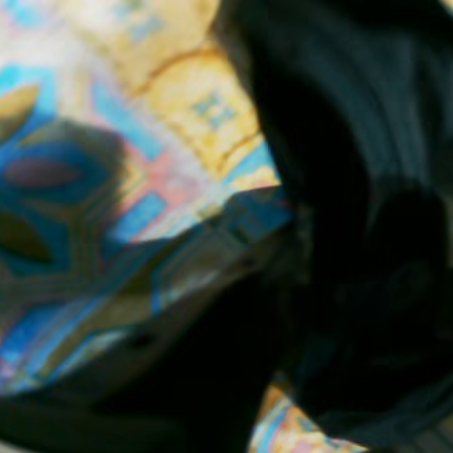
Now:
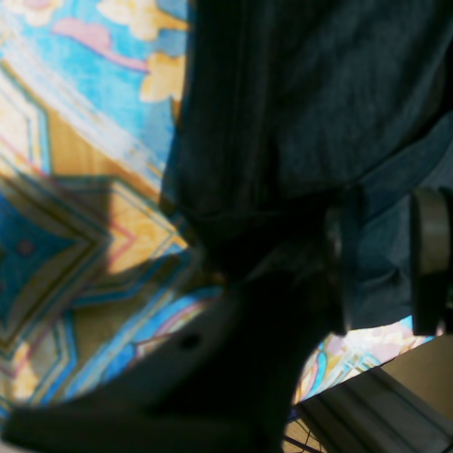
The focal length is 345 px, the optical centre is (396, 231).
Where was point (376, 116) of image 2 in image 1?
out of view
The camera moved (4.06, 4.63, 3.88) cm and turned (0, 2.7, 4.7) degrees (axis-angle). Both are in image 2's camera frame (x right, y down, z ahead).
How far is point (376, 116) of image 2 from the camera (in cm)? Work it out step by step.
In image 1: out of view, so can't triangulate
Estimated depth ≈ 13.9 cm
